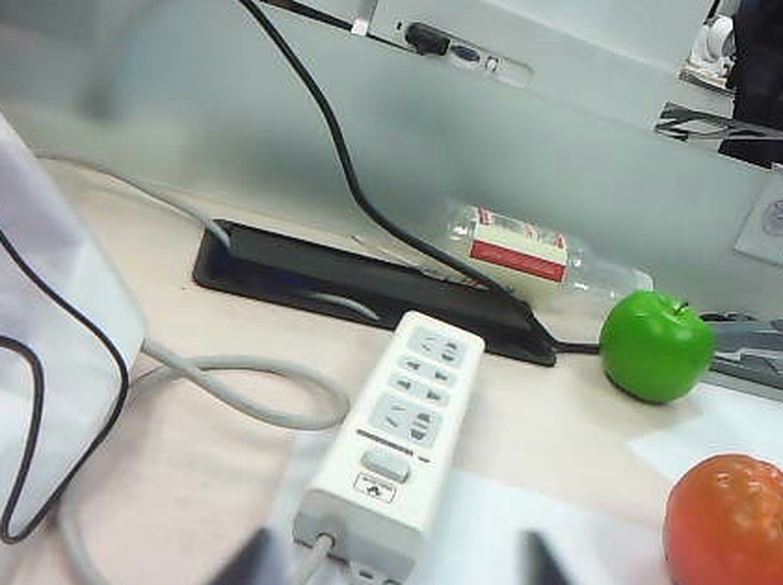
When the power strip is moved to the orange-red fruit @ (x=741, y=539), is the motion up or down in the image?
Down.
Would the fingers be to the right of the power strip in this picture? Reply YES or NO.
YES.
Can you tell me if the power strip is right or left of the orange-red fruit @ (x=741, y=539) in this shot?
Left.
